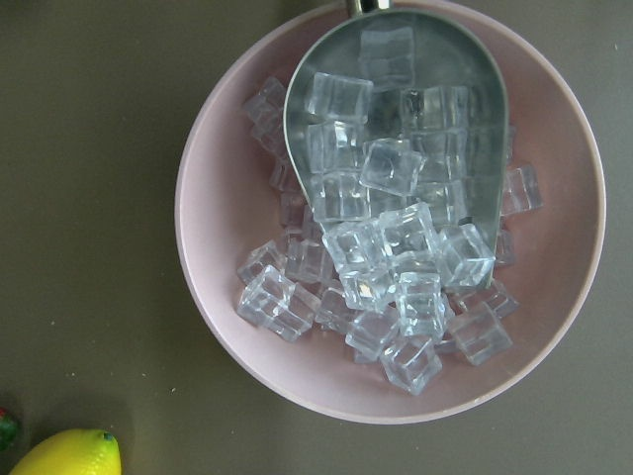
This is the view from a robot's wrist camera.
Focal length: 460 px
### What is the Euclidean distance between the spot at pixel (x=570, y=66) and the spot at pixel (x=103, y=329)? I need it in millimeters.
366

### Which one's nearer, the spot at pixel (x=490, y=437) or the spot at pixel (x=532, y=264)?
spot at pixel (x=532, y=264)

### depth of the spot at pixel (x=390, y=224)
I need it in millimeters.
220

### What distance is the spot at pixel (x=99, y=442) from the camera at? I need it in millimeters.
303

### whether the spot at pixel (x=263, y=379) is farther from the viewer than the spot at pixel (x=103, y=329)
no

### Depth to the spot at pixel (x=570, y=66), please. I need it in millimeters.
300

